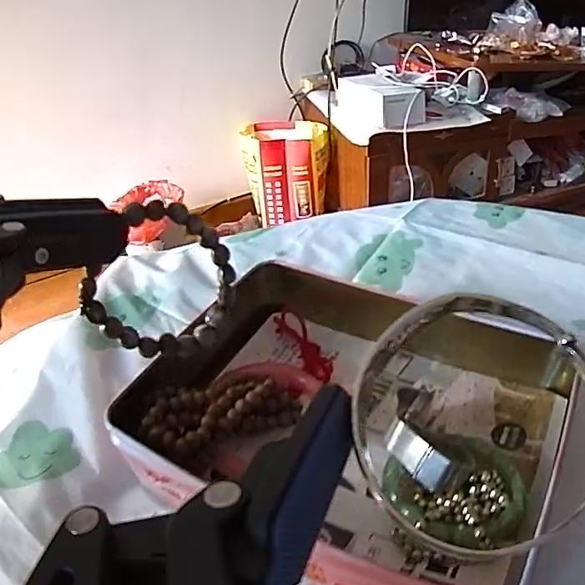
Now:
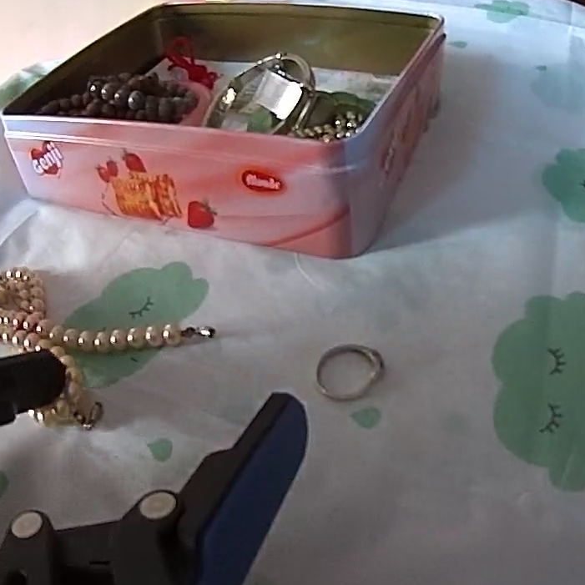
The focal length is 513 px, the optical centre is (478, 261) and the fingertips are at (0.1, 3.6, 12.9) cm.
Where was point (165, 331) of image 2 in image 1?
out of view
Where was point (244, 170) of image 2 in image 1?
out of view
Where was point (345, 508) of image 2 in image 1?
out of view
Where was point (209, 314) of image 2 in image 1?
out of view
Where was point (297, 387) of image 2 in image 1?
out of view
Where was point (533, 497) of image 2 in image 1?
out of view
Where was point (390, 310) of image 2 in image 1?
out of view
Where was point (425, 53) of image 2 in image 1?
[566, 424]
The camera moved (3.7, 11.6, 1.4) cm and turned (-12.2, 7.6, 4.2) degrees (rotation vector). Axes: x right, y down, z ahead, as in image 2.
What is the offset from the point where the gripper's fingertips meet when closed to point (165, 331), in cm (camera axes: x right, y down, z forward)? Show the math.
Same point in image 1: out of view, so can't triangulate
Depth by eye ≈ 14.2 cm
Right of the camera ≈ -10.1 cm
Down from the camera ≈ 2.3 cm
From the fingertips = (right, down, depth) − fingertips = (-10.1, 2.3, 14.2) − (0.1, 3.6, 12.9) = (-10.2, -1.3, 1.3) cm
Between the fingers? no
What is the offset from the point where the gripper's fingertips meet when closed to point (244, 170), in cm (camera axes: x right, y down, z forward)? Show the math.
Same point in image 1: out of view, so can't triangulate
Depth by eye ≈ 15.6 cm
Right of the camera ≈ -7.8 cm
Down from the camera ≈ -3.0 cm
From the fingertips = (right, down, depth) − fingertips = (-7.8, -3.0, 15.6) − (0.1, 3.6, 12.9) = (-7.9, -6.6, 2.7) cm
Between the fingers? no
